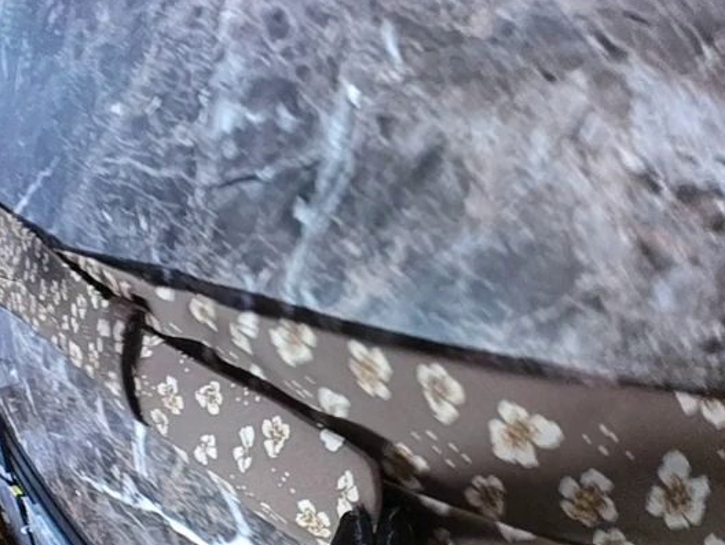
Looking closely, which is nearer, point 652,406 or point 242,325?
point 652,406

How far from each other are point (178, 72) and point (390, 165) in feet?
0.275

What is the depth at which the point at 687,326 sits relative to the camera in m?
0.060

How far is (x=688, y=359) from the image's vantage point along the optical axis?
60 millimetres

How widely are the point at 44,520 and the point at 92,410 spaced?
272mm

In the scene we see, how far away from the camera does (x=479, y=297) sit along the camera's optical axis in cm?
8.0

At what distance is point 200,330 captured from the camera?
5.02 inches

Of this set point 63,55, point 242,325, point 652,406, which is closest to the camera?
point 652,406

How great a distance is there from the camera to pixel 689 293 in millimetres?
59

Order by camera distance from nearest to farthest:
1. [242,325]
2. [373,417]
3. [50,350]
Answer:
1. [373,417]
2. [242,325]
3. [50,350]

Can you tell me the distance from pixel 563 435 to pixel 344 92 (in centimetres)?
7.8

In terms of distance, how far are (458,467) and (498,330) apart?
0.092 feet

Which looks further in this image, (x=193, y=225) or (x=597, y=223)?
(x=193, y=225)

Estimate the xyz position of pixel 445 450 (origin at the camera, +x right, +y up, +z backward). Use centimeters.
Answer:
(1.6, -3.4, -8.5)

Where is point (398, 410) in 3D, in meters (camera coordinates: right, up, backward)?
(0.007, -0.027, -0.090)

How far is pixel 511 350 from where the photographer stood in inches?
3.05

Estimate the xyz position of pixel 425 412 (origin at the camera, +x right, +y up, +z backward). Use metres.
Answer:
(0.012, -0.026, -0.086)

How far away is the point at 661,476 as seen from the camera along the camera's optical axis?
61 millimetres

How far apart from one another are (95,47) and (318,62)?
137 mm

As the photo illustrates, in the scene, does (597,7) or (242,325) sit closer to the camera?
(597,7)

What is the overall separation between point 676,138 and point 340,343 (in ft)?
0.243

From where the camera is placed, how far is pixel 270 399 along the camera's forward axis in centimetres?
11.2

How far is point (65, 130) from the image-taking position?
0.616 feet
